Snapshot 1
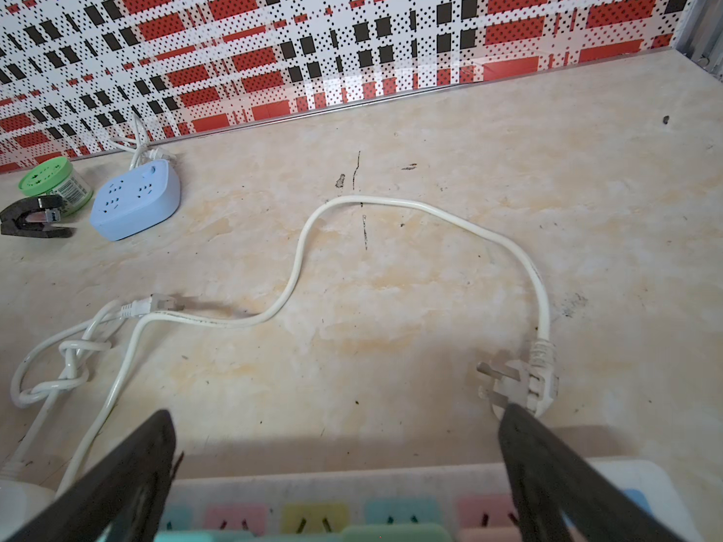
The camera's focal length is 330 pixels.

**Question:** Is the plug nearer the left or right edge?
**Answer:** right

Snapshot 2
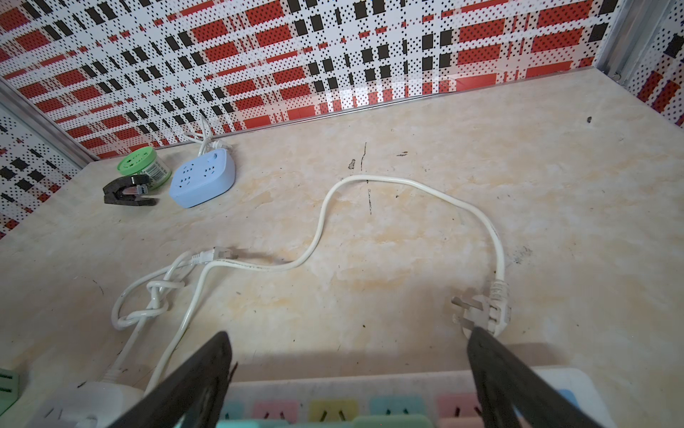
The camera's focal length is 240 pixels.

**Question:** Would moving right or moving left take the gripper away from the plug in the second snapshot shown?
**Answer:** left

